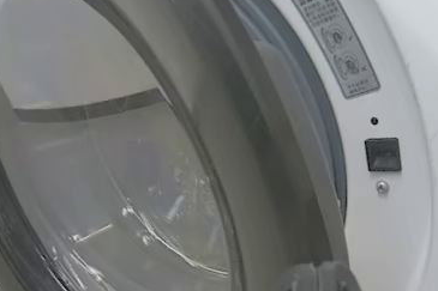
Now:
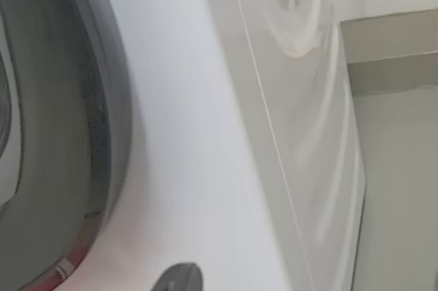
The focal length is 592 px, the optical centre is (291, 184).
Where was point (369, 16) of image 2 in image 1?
out of view
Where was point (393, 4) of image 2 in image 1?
out of view
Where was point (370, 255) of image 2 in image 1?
out of view
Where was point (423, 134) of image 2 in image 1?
out of view
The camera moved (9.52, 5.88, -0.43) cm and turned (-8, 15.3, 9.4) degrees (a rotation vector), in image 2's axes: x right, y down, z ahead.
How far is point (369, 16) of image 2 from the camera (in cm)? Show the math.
In image 1: out of view, so can't triangulate
Depth by eye ~ 121.5 cm
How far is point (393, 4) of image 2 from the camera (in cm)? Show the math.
In image 1: out of view, so can't triangulate
Depth by eye ~ 118.7 cm
